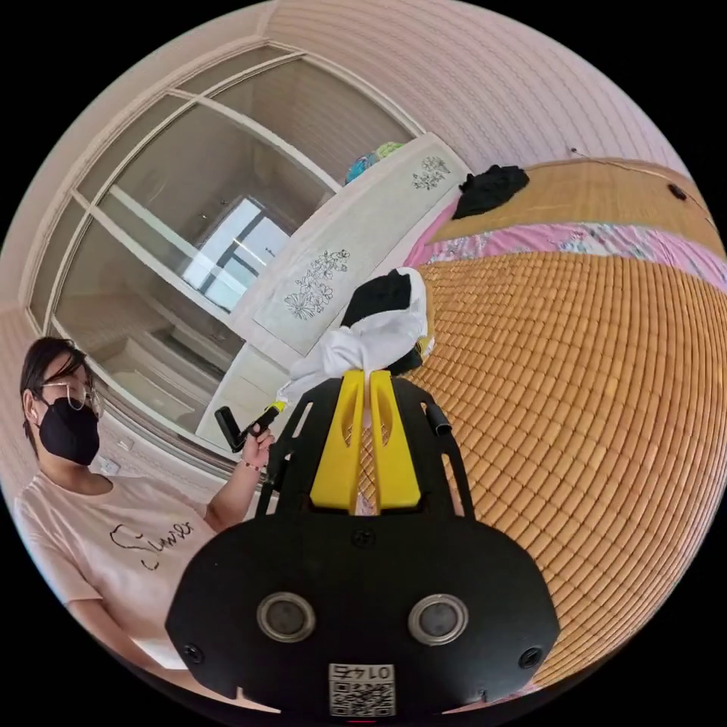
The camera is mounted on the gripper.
Quick one: the point at x=357, y=261 nearer the lens than the point at x=475, y=241? Return a boolean.
Answer: false
Need to know how much deeper the point at x=378, y=275 is than the point at x=444, y=350. Answer in m. A rough figure will do.
Answer: 0.60
does the camera sit more than 1 meter from the point at x=489, y=394
Return a boolean.
Answer: false
The point at x=436, y=238 nearer to the lens than the point at x=244, y=388? Return a boolean.
Answer: true
